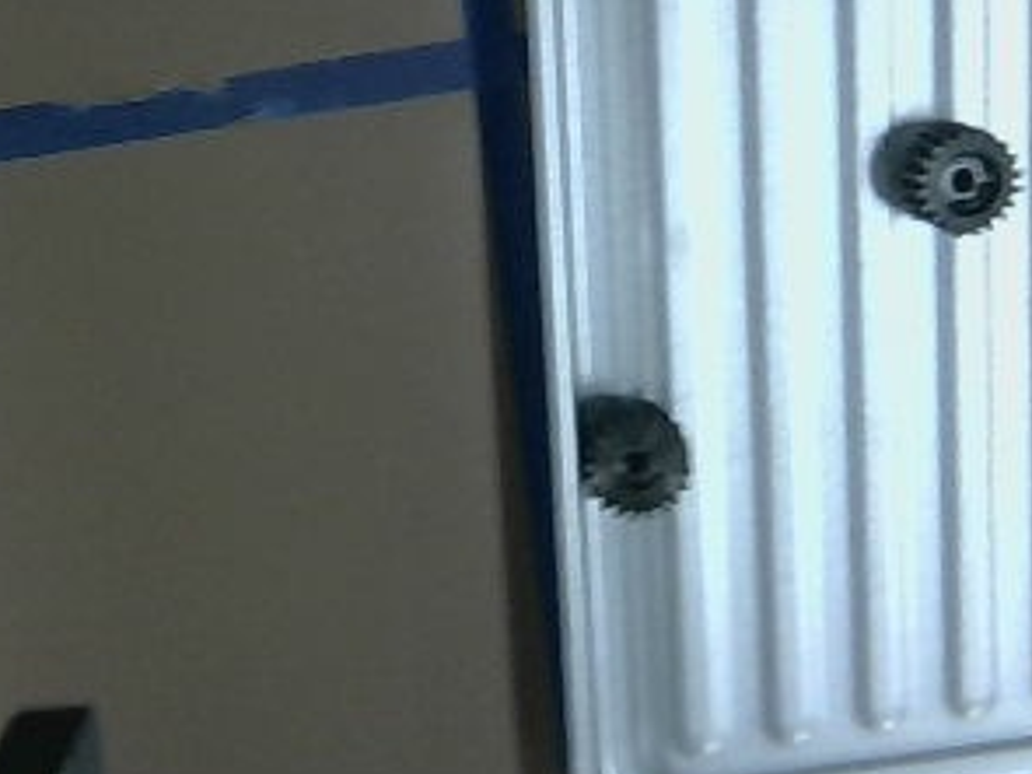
Query: What's the range from the camera to the small black bearing gear at column 634, row 446 in cm?
Result: about 33.5cm
Query: Before I do anything, I need to know how wide the small black bearing gear at column 634, row 446 is. (Unit: cm)
Result: about 2.2cm
